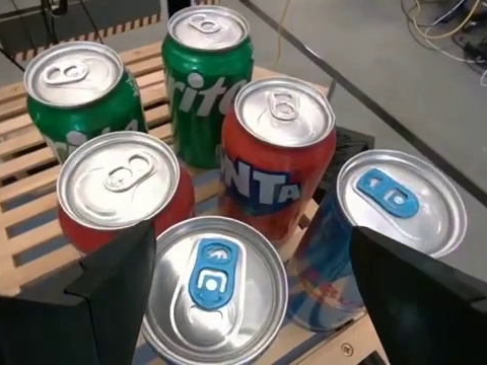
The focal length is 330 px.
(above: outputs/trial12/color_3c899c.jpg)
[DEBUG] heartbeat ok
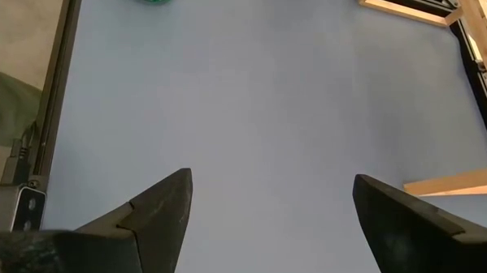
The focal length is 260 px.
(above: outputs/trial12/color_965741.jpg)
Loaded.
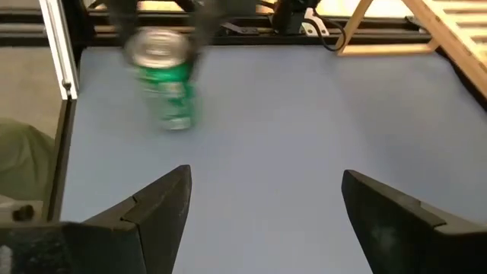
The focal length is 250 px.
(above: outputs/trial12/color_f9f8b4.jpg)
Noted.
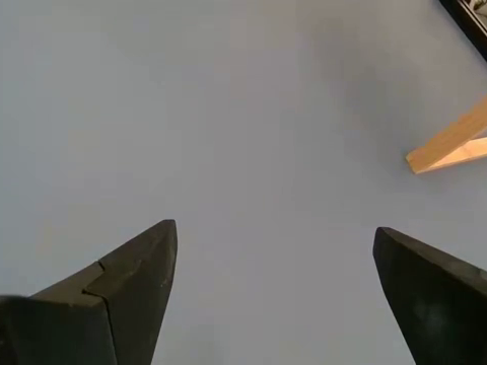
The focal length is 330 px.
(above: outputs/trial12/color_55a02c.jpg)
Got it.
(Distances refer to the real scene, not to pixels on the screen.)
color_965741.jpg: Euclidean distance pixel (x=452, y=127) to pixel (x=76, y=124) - 60.5 centimetres.
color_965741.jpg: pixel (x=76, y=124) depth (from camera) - 28.7 centimetres.
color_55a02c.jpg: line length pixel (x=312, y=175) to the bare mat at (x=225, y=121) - 8.7 centimetres.
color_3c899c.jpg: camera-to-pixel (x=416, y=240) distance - 12.6 centimetres.
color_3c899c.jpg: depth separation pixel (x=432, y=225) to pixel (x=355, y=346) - 9.9 centimetres.
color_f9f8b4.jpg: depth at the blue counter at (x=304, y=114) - 40.7 centimetres.
